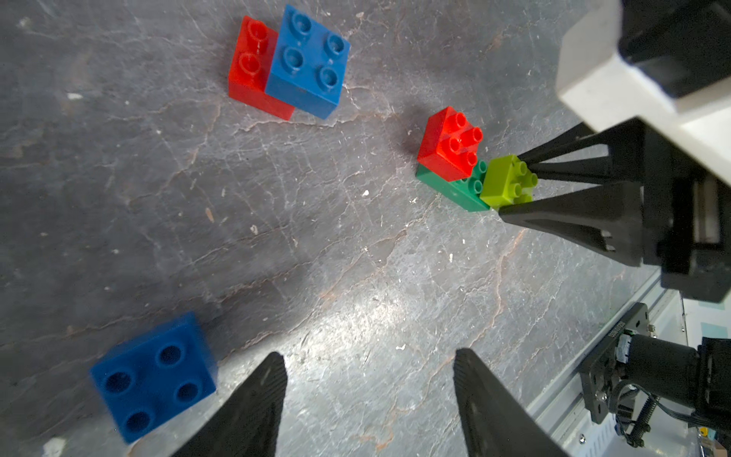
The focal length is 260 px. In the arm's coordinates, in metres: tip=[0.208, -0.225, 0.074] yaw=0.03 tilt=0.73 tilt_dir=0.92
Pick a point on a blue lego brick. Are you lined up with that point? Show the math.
Blue lego brick: pixel (310, 54)
Going straight down, the gripper lands at: (314, 321)
Gap right in the picture ≈ -0.016 m
Gap up in the picture ≈ 0.124 m
Picture right, in the arm's axes = (cos(yaw), sin(yaw)) = (cos(0.03), sin(0.03)) = (1.000, 0.030)
Picture up, in the arm's axes = (-sin(yaw), cos(yaw)) = (-0.030, 1.000)
Move = gap right · picture right + gap up · picture up = -0.016 · (1.000, 0.030) + 0.124 · (-0.030, 1.000) = (-0.020, 0.124) m
Goal = tip + move = (0.208, -0.225) + (-0.020, 0.124) = (0.188, -0.101) m
Distance to move = √((-0.020)² + 0.124²) = 0.126 m
Lined up (within 0.02 m)? 0.126 ≥ 0.02, so no
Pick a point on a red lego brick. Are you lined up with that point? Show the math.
Red lego brick: pixel (247, 73)
Going straight down, the gripper lands at: (314, 321)
Gap right in the picture ≈ -0.041 m
Gap up in the picture ≈ 0.115 m
Picture right, in the arm's axes = (cos(yaw), sin(yaw)) = (cos(0.03), sin(0.03)) = (1.000, 0.030)
Picture up, in the arm's axes = (-sin(yaw), cos(yaw)) = (-0.030, 1.000)
Move = gap right · picture right + gap up · picture up = -0.041 · (1.000, 0.030) + 0.115 · (-0.030, 1.000) = (-0.044, 0.114) m
Goal = tip + move = (0.208, -0.225) + (-0.044, 0.114) = (0.164, -0.111) m
Distance to move = √((-0.044)² + 0.114²) = 0.122 m
Lined up (within 0.02 m)? 0.122 ≥ 0.02, so no
